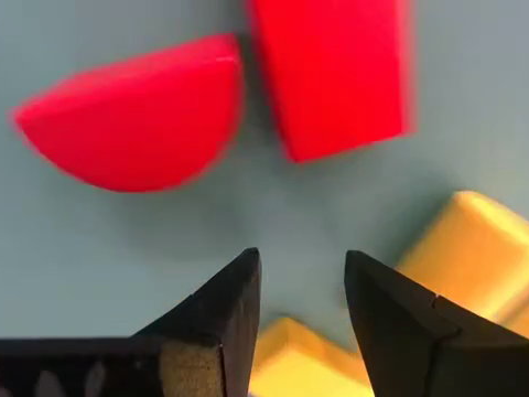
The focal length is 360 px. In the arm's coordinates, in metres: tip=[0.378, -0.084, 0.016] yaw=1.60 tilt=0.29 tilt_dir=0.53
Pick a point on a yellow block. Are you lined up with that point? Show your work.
Yellow block: at (483, 259)
Where the gripper would land: (300, 247)
Error right in the picture ≈ 0.049 m
Error up in the picture ≈ 0.007 m (as if seen from straight overhead; perspective puts the point's pixel below the landing spot)
Picture right, in the arm's axes = (cos(yaw), sin(yaw)) = (cos(1.60), sin(1.60)) = (-0.029, 1.000)
Picture up, in the arm's axes = (-sin(yaw), cos(yaw)) = (-1.000, -0.029)
Move = error right * picture right + error up * picture up = 0.049 * (-0.029, 1.000) + 0.007 * (-1.000, -0.029) = (-0.008, 0.049) m
Target = tip + move = (0.378, -0.084) + (-0.008, 0.049) = (0.370, -0.035) m
Distance to move = sqrt((-0.008)^2 + 0.049^2) = 0.050 m
Lined up (within 0.02 m)? 0.050 >= 0.02, so no
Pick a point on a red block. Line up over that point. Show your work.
Red block: at (333, 42)
Where the gripper would land: (300, 247)
Error right in the picture ≈ 0.002 m
Error up in the picture ≈ 0.064 m
Picture right, in the arm's axes = (cos(yaw), sin(yaw)) = (cos(1.60), sin(1.60)) = (-0.029, 1.000)
Picture up, in the arm's axes = (-sin(yaw), cos(yaw)) = (-1.000, -0.029)
Move = error right * picture right + error up * picture up = 0.002 * (-0.029, 1.000) + 0.064 * (-1.000, -0.029) = (-0.064, 0.000) m
Target = tip + move = (0.378, -0.084) + (-0.064, 0.000) = (0.314, -0.084) m
Distance to move = sqrt((-0.064)^2 + 0.000^2) = 0.064 m
Lined up already (within 0.02 m)? 0.064 >= 0.02, so no
